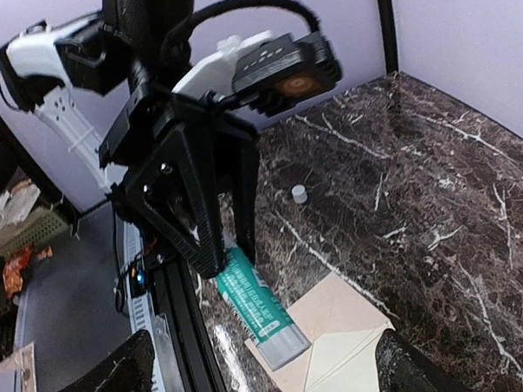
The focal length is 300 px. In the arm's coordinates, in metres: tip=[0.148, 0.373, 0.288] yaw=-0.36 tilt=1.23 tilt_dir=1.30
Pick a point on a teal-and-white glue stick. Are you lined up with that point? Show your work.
Teal-and-white glue stick: pixel (276, 336)
Going straight down, the gripper lands at: (285, 367)
Offset right in the image ~ -0.002 m
Offset up in the image ~ 0.015 m
Image right, in the arm's axes = (cos(yaw), sin(yaw)) = (cos(-0.36), sin(-0.36)) = (0.936, -0.352)
Image up, in the arm's axes = (-sin(yaw), cos(yaw)) = (0.352, 0.936)
Move = offset right * image right + offset up * image up = -0.002 * (0.936, -0.352) + 0.015 * (0.352, 0.936) = (0.003, 0.015) m
Goal = tip + move = (0.148, 0.373) + (0.003, 0.015) = (0.151, 0.388) m
Length of the move = sqrt(0.003**2 + 0.015**2) = 0.015 m
Lined up (within 0.02 m)? 0.015 < 0.02, so yes
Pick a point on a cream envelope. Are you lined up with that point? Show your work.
Cream envelope: pixel (334, 316)
Going straight down, the gripper lands at: (285, 367)
Offset right in the image ~ 0.021 m
Offset up in the image ~ 0.114 m
Image right, in the arm's axes = (cos(yaw), sin(yaw)) = (cos(-0.36), sin(-0.36)) = (0.936, -0.352)
Image up, in the arm's axes = (-sin(yaw), cos(yaw)) = (0.352, 0.936)
Move = offset right * image right + offset up * image up = 0.021 * (0.936, -0.352) + 0.114 * (0.352, 0.936) = (0.060, 0.099) m
Goal = tip + move = (0.148, 0.373) + (0.060, 0.099) = (0.208, 0.472) m
Length of the move = sqrt(0.060**2 + 0.099**2) = 0.116 m
Lined up (within 0.02 m)? 0.116 >= 0.02, so no
